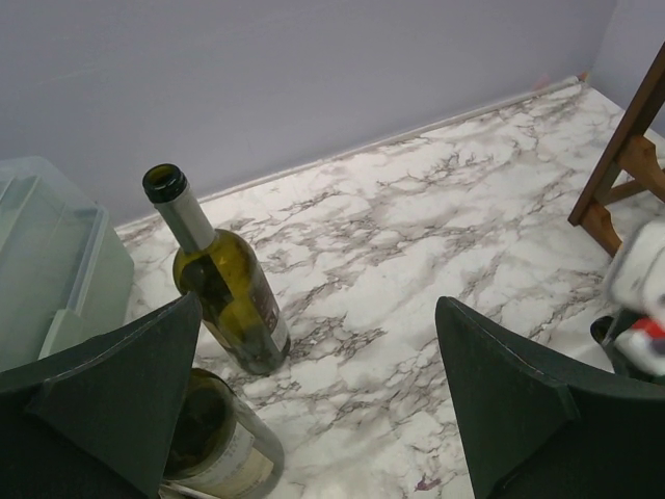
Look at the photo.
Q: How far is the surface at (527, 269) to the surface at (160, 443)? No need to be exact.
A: 52 centimetres
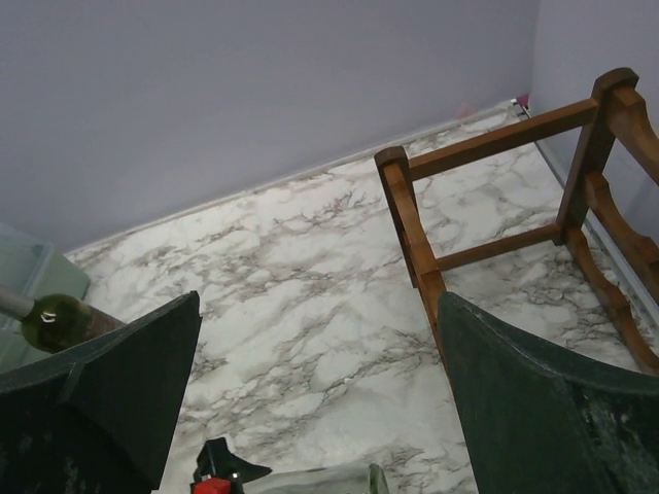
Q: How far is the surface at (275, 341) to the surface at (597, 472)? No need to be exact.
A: 57 centimetres
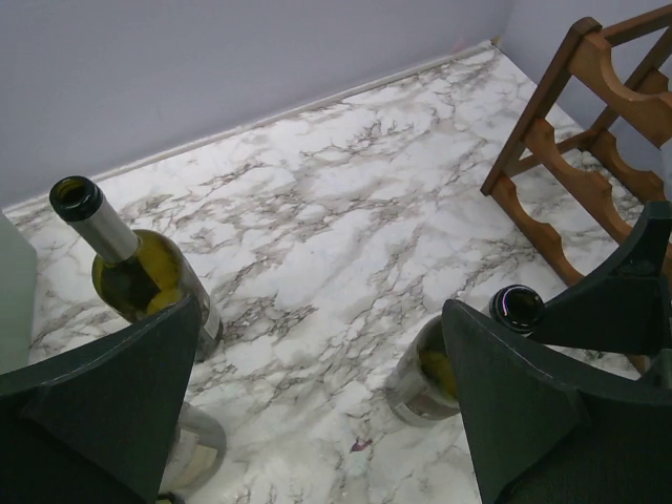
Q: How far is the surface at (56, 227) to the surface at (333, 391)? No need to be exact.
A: 45 centimetres
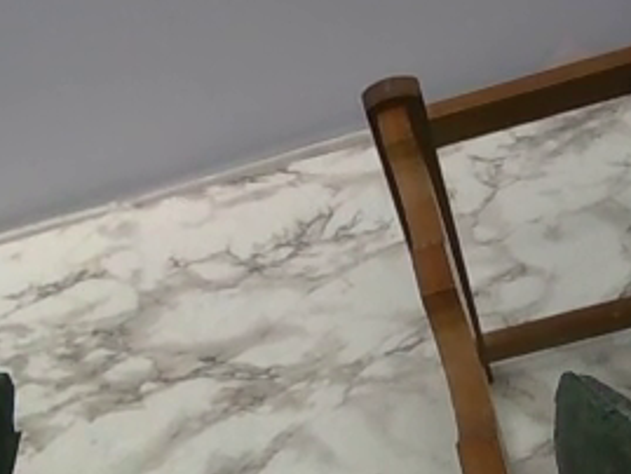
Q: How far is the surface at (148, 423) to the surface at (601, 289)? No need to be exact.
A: 35 centimetres
